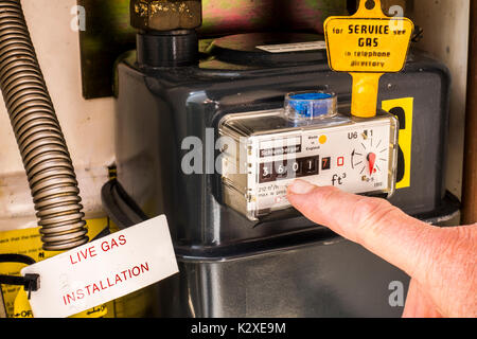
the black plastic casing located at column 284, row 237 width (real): 0.198 m
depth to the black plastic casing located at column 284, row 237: 0.584 m
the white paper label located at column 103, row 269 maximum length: 0.088 m
